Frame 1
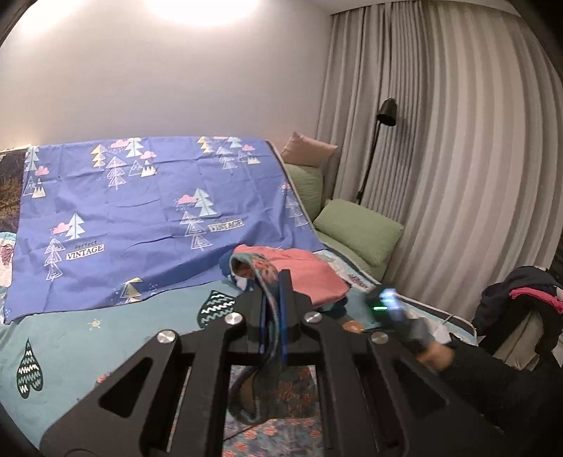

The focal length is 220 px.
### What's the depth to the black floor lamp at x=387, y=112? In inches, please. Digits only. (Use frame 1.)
37.1

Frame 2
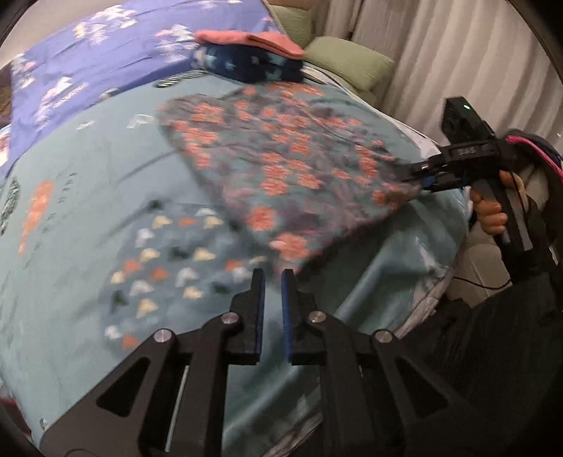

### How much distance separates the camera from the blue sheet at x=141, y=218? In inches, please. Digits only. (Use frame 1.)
28.6

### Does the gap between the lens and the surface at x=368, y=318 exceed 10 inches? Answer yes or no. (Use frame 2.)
No.

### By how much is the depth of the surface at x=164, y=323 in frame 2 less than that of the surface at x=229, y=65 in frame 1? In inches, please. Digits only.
35.3

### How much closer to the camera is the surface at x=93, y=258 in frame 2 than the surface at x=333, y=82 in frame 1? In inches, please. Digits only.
49.2

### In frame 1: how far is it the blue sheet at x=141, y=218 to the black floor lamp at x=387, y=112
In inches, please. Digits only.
50.9

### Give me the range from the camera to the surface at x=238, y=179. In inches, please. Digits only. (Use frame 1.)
43.2

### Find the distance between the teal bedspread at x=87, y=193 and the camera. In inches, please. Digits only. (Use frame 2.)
7.3

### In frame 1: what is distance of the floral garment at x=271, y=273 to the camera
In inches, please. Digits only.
4.7

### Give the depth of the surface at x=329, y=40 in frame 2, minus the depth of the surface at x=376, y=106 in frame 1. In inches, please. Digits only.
-8.6

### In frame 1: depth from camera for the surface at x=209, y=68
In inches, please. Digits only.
38.4

